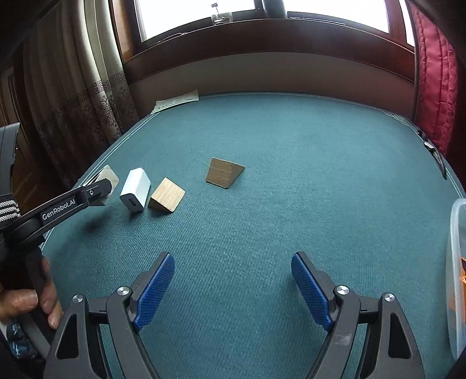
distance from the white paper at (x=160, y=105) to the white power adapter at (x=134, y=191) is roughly 17.1 in
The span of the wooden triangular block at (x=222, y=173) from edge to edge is 1.3 in.
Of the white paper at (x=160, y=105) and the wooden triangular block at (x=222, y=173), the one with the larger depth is the white paper.
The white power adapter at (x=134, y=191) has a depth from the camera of 6.6 in.
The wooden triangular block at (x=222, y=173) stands 0.7 in high.
